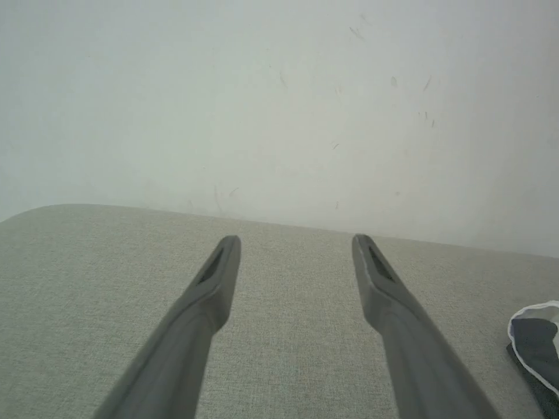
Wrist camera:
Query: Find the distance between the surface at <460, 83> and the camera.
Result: Around 48.1 centimetres.
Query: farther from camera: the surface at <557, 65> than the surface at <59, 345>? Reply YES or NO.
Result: YES.
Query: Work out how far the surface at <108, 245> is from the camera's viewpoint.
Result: Around 38.1 centimetres.
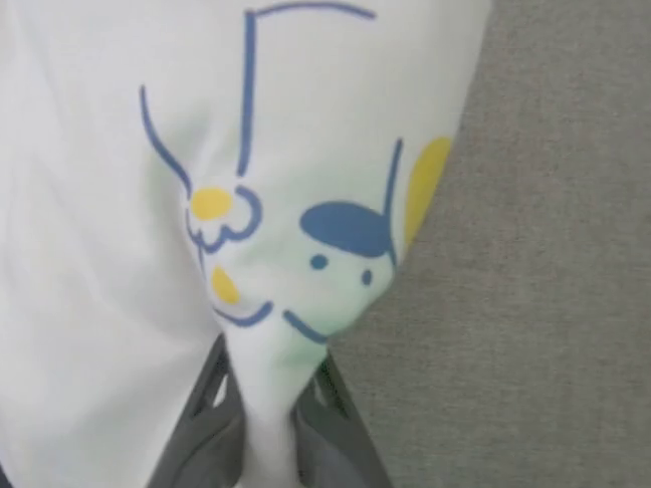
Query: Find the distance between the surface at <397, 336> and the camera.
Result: Around 16.4 centimetres.
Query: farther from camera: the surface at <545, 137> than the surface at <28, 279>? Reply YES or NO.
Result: YES.
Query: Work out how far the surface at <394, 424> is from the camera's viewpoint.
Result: Around 15.6 centimetres.
